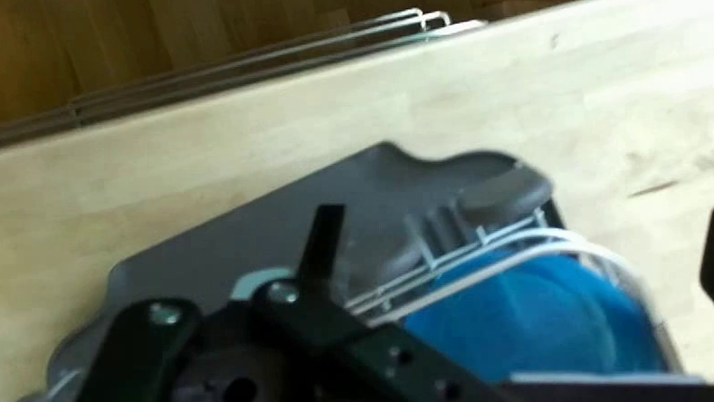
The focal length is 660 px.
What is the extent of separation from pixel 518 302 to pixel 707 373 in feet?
0.578

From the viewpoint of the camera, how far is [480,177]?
377 millimetres

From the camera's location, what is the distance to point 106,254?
1.293 ft

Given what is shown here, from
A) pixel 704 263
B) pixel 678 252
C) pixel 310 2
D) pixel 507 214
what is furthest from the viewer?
pixel 310 2

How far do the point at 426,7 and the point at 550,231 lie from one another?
94.6 centimetres

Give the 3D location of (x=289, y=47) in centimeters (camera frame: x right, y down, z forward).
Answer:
(-12.7, -28.9, 124.3)

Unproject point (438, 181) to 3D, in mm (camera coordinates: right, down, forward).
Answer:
(47, -11, 377)

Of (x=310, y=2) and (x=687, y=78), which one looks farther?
(x=310, y=2)

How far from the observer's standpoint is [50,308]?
40.4 centimetres

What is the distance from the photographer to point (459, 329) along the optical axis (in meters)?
0.346

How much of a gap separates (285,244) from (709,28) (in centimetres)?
27.3

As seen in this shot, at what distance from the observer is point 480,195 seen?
369mm

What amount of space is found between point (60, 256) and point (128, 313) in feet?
1.023

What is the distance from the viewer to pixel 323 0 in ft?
4.018

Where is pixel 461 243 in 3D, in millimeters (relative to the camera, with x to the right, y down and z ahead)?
(59, 23, 371)

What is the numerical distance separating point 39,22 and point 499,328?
1160 mm

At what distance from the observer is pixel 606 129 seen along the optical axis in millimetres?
381

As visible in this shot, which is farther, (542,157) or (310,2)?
(310,2)

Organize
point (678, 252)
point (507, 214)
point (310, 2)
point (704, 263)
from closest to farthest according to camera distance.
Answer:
point (704, 263) < point (507, 214) < point (678, 252) < point (310, 2)

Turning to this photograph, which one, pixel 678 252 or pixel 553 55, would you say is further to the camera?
pixel 678 252

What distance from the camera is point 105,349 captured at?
0.104m

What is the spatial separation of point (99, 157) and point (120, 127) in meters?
0.021

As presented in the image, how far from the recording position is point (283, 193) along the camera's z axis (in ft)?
1.244
